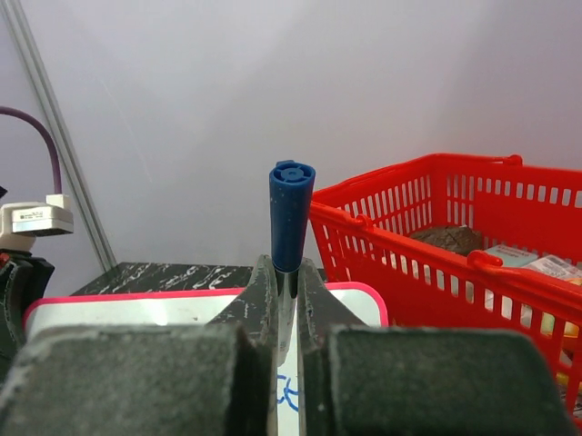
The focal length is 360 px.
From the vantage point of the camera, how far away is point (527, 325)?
0.285 meters

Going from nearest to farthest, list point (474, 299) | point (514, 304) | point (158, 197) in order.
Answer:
point (514, 304) < point (474, 299) < point (158, 197)

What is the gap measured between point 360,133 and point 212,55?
1.097 ft

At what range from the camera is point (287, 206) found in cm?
10.0

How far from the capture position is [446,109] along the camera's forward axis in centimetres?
61.7

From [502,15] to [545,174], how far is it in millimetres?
257

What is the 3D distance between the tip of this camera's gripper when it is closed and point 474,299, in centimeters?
23.8

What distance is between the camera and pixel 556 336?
262 millimetres

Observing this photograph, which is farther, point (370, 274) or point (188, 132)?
point (188, 132)

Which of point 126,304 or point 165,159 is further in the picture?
point 165,159

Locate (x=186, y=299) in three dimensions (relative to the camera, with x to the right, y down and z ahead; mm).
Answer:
(-94, 68, 311)

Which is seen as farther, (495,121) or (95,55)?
(95,55)

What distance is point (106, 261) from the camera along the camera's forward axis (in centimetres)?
101.5

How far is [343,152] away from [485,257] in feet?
1.506

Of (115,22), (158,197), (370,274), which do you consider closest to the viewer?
(370,274)

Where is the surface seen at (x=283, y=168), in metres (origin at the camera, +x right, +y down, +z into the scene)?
(-0.003, -0.015, 0.097)

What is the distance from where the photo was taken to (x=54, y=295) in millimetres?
881

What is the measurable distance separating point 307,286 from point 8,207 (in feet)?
1.139

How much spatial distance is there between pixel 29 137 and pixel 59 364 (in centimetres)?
103.1

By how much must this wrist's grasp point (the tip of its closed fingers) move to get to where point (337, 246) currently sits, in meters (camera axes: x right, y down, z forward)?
(0.061, 0.014, 0.337)

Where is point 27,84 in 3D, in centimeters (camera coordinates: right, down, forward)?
(-63.3, -32.5, 83.6)

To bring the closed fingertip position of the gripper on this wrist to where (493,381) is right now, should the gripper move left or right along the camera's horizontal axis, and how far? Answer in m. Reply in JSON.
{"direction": "right", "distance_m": 0.019}

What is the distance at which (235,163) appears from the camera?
31.04 inches

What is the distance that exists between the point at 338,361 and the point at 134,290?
0.922 metres

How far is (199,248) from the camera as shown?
92.0cm

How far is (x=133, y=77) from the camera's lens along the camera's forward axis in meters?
0.784

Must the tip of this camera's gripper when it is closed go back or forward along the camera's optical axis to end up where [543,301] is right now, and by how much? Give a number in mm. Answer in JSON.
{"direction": "forward", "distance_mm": 101}
